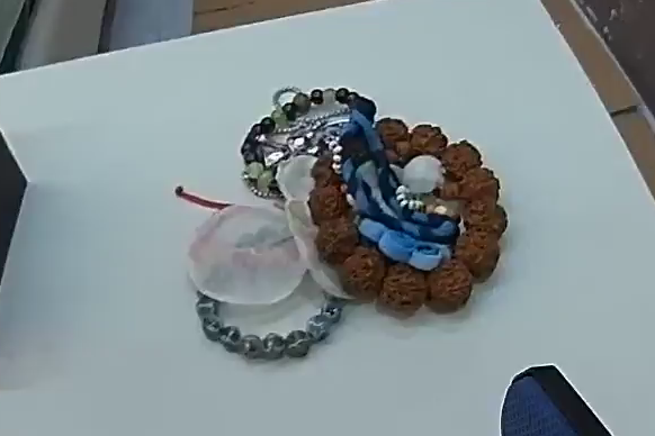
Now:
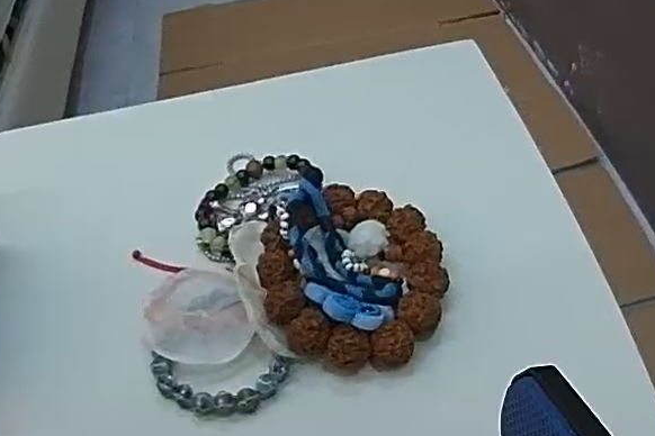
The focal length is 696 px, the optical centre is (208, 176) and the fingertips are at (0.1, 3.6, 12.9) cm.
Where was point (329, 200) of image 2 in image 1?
[382, 134]
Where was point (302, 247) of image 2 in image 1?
[356, 182]
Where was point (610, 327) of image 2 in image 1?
out of view
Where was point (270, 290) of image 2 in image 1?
[322, 227]
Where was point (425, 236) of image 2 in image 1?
[482, 173]
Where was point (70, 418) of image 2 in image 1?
[109, 362]
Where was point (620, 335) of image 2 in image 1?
out of view
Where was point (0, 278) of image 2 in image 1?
[36, 216]
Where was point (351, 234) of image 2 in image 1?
[405, 169]
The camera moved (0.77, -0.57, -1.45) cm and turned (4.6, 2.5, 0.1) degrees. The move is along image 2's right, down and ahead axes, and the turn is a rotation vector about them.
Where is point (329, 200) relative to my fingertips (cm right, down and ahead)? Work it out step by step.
Match in image 1: (382, 134)
Lens distortion: too large to triangulate
Depth ≈ 31.8 cm
Right of the camera = (x − centre x) × depth / focal length = (329 − 208) × 31.8 / 696 = 5.5 cm
Down from the camera = (y − centre y) × depth / focal length = (200 − 176) × 31.8 / 696 = 1.1 cm
From the fingertips = (right, down, depth) − fingertips = (5.5, 1.1, 31.8) − (0.1, 3.6, 12.9) = (5.4, -2.5, 18.9) cm
Between the fingers? no
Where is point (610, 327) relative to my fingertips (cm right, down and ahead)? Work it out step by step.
Match in image 1: out of view, so can't triangulate
Depth ≈ 24.9 cm
Right of the camera ≈ 16.7 cm
Down from the camera ≈ 6.3 cm
From the fingertips = (right, down, depth) − fingertips = (16.7, 6.3, 24.9) − (0.1, 3.6, 12.9) = (16.6, 2.7, 12.0) cm
Between the fingers? no
